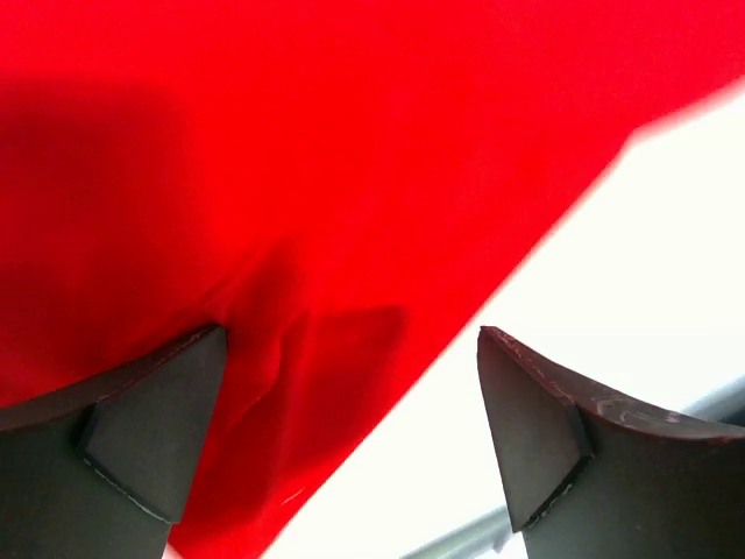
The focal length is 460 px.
Suppose you drive the end effector forward by 6 centimeters. Would you still come up short of the red cloth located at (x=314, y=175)?
Answer: No.
how far left or right do the fingers have to go to be in line with the red cloth
Round it.
Answer: Left: 1 centimeter.
